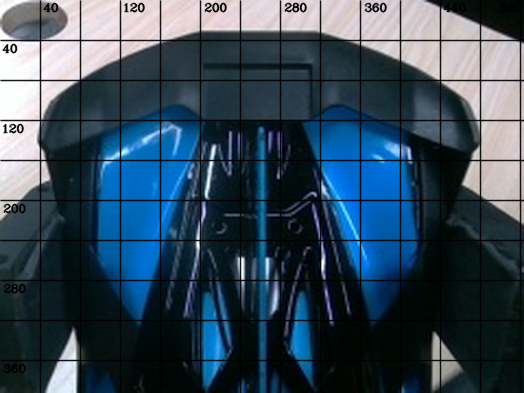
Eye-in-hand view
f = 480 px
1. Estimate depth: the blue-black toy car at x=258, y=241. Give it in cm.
approximately 7.2 cm
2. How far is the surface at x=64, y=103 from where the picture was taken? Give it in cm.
approximately 6.9 cm
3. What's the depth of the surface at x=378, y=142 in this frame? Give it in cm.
approximately 7.3 cm
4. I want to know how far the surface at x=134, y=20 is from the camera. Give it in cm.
approximately 35.7 cm
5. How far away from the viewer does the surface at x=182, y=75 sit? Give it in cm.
approximately 6.8 cm
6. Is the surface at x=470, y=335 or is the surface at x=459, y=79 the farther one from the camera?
the surface at x=459, y=79
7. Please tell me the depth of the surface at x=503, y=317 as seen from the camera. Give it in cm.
approximately 6.6 cm
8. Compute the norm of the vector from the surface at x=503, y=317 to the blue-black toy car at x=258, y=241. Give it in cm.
approximately 3.3 cm
